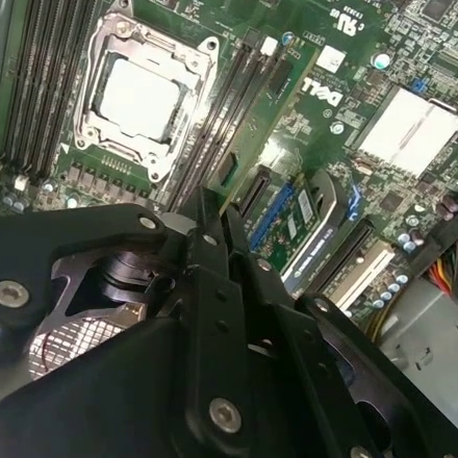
Would the silver heatsink sit on the right once the photo is rotated through 180 degrees?
(A) no
(B) yes
Answer: A
Shove the silver heatsink away from the processor socket: does it go right or left in this picture?
(A) left
(B) right
Answer: B
If the robot was trying to centre the processor socket, did its aim overshoot to the left?
(A) yes
(B) no
Answer: B
